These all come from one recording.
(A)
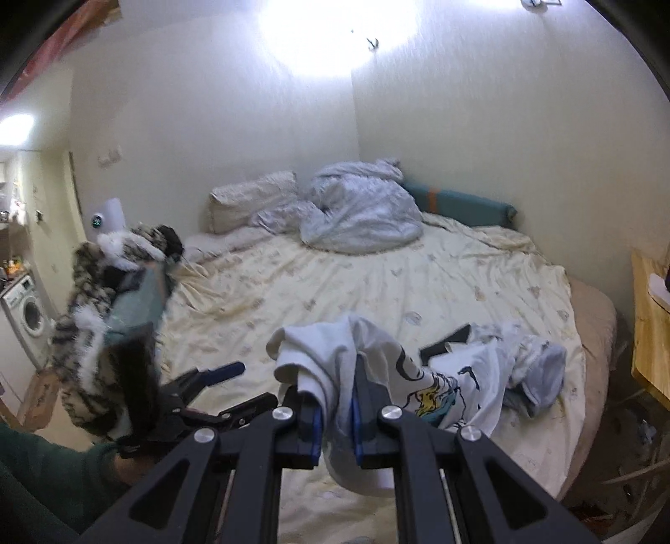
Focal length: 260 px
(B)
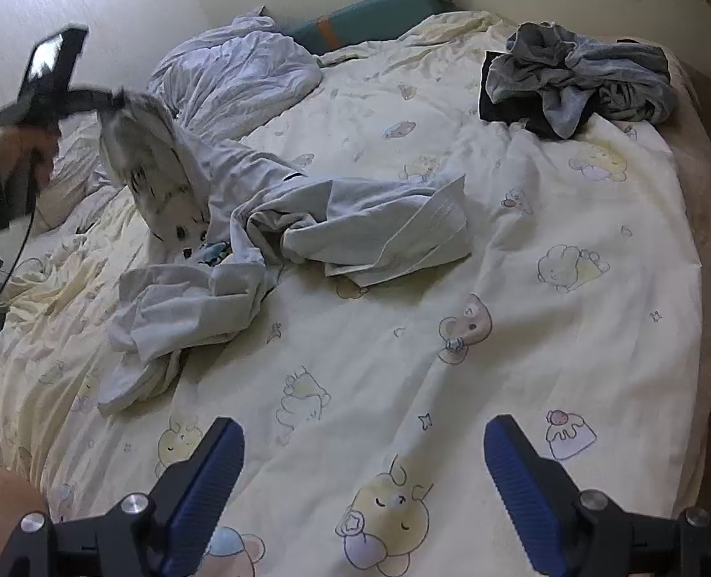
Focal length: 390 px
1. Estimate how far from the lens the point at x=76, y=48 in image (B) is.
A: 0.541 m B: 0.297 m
B
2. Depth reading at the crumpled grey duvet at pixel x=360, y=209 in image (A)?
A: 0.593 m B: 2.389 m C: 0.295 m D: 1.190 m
D
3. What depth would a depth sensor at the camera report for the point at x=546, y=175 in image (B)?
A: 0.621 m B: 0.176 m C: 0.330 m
C
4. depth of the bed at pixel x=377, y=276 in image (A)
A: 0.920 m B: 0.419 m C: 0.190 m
A
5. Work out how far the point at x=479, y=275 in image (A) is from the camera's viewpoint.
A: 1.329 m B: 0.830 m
B
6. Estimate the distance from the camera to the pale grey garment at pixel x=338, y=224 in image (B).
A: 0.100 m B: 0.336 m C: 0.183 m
B
